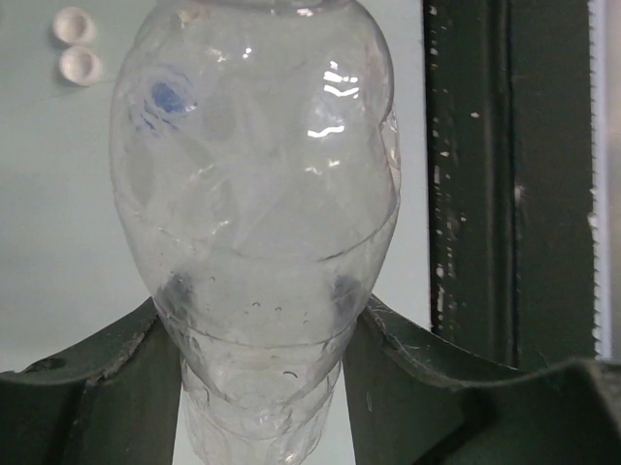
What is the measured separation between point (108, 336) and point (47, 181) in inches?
13.29

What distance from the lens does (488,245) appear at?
345 mm

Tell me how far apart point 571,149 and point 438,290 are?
5.90 inches

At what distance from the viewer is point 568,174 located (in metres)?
0.34

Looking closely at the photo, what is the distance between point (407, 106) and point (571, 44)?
13.2 cm

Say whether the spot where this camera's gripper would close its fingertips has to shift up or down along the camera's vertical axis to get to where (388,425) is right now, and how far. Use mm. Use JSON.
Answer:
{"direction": "down", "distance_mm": 23}

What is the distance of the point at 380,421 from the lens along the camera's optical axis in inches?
3.70

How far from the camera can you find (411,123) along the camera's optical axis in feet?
1.14

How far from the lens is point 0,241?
1.173 ft

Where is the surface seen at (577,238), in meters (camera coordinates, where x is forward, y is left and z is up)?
(0.342, -0.207, -0.005)

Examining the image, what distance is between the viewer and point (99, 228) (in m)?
0.35

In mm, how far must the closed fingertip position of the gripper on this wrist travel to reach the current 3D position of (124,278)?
256

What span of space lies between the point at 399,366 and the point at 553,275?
31.3 centimetres

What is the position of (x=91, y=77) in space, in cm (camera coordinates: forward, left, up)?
(34.7, 19.1, 13.6)

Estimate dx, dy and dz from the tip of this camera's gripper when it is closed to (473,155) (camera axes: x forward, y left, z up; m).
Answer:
(0.197, -0.145, 0.080)

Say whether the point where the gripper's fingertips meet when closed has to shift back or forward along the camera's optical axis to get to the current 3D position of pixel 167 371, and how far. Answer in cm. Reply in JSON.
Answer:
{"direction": "back", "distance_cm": 4.5}

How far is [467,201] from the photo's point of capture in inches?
13.62

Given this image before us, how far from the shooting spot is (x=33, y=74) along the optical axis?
0.35 m

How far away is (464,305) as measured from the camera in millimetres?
347

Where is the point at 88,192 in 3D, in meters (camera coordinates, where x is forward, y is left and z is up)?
(0.355, 0.198, 0.036)

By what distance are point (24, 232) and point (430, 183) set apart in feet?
1.18

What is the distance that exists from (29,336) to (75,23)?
0.28 meters
